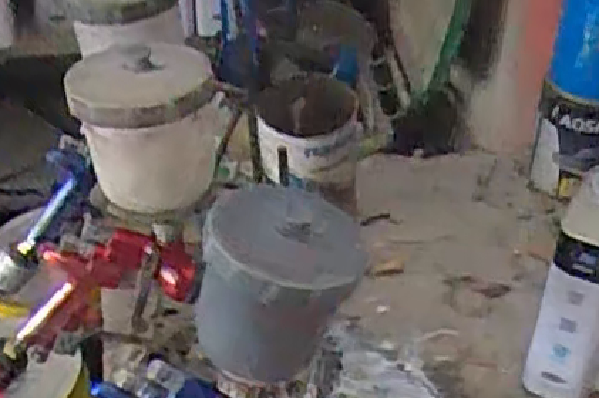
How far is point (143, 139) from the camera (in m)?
0.579
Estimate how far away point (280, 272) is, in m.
0.531
